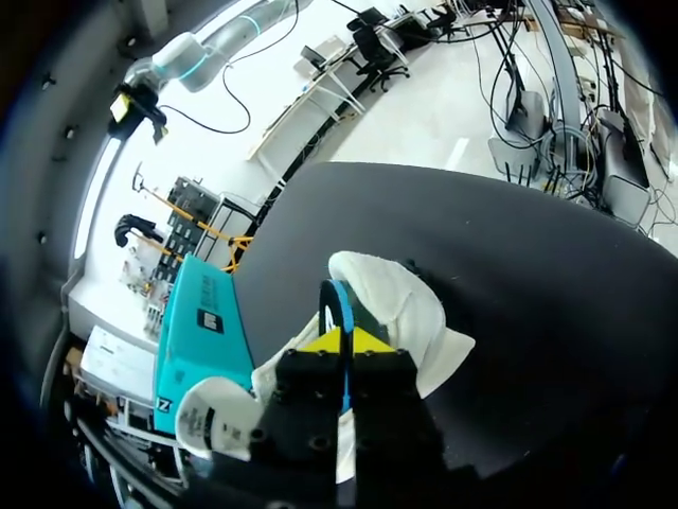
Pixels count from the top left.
<question>Please report the distance between the lens and the surface at column 165, row 262. (Unit: mm) Digits only.</question>
<answer>2115</answer>
<question>Can you tell how far the surface at column 303, row 230 is from the camera (mm)? Digits only.</question>
<answer>419</answer>
<question>What's the distance to the surface at column 447, row 226 from the camera position (mm)? Digits only.</question>
<answer>212</answer>
<question>What depth would a depth sensor at the camera report for the surface at column 209, row 339 (mm)? Digits only.</question>
<answer>308</answer>
<question>What's the camera depth reading for the surface at column 222, row 318 (mm)? Digits only.</question>
<answer>394</answer>
<question>Determine whether the surface at column 189, row 318 or the surface at column 487, row 287 is closer to the camera.</question>
<answer>surface at column 487, row 287</answer>
<question>Can you measure the surface at column 209, row 339 to the surface at column 165, row 262 (mm)? Digits only.</question>
<answer>2679</answer>
